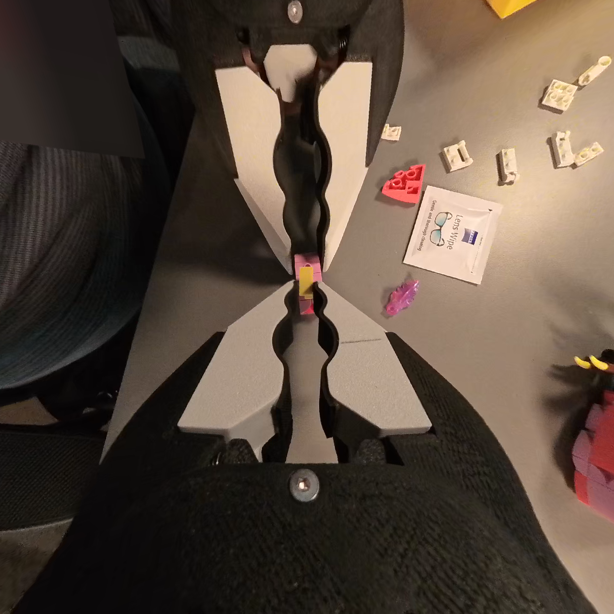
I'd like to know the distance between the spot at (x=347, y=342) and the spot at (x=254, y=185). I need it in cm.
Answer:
9.2 cm or so.
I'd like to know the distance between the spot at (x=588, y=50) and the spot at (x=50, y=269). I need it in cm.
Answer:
39.9 cm or so.
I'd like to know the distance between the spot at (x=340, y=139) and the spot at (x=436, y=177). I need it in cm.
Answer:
9.0 cm or so.
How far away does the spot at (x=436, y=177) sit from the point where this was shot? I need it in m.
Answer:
That's 0.176 m.
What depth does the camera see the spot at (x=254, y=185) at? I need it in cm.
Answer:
Looks like 12.9 cm.
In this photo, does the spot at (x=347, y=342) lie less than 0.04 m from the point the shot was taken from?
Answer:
no
